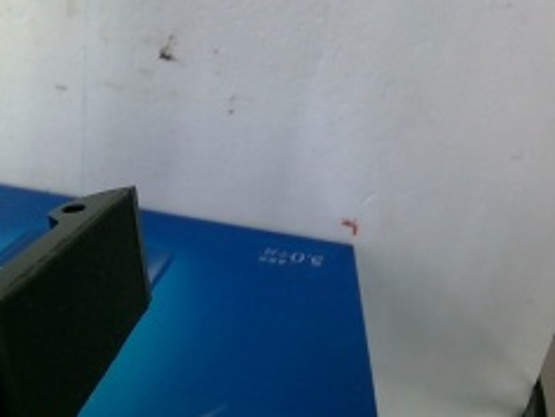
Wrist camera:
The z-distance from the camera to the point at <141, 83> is 27 centimetres.
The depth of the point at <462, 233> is 29 centimetres.
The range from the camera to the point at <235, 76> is 27 centimetres.
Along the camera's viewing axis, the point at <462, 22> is 25 centimetres out.
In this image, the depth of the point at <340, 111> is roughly 27 centimetres.
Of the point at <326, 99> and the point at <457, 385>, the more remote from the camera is the point at <457, 385>.
